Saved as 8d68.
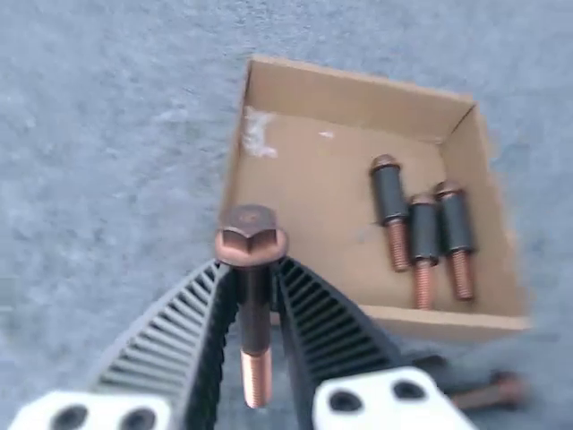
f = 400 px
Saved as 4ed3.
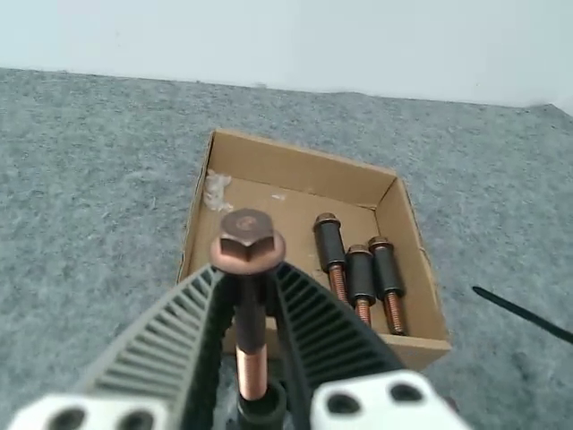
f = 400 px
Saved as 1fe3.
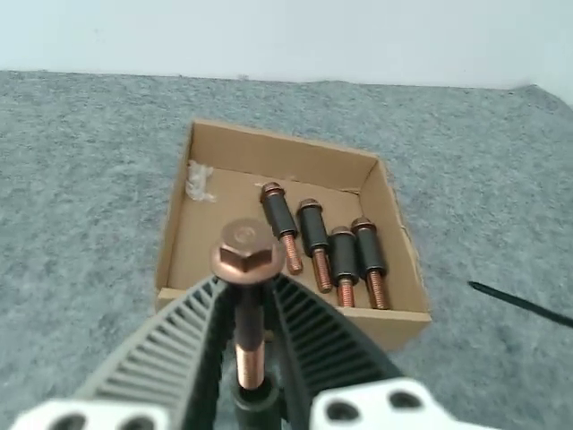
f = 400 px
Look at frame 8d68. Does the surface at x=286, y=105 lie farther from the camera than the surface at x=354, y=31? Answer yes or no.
No.
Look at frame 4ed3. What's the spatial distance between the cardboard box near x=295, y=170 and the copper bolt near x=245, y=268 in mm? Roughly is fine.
About 226 millimetres.
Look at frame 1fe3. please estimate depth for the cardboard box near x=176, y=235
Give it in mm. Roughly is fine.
About 275 millimetres.
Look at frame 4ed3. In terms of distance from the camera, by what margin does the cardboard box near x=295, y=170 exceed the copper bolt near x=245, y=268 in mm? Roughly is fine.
About 220 millimetres.
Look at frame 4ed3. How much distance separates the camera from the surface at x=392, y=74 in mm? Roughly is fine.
About 507 millimetres.
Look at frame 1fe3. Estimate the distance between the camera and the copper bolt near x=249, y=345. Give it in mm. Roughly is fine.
About 132 millimetres.
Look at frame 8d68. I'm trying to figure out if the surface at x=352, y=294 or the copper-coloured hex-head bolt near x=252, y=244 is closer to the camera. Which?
The copper-coloured hex-head bolt near x=252, y=244.
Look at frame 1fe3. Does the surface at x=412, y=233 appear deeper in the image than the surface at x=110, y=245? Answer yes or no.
Yes.
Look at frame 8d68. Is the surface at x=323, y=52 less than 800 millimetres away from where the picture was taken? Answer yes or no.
Yes.
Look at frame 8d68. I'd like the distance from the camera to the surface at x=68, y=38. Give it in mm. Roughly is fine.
About 306 millimetres.
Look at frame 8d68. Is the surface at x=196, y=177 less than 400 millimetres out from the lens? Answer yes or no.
Yes.
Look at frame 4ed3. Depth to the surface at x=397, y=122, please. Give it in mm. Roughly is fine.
About 487 millimetres.
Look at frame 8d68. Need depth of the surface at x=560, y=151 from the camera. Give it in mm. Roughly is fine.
About 319 millimetres.
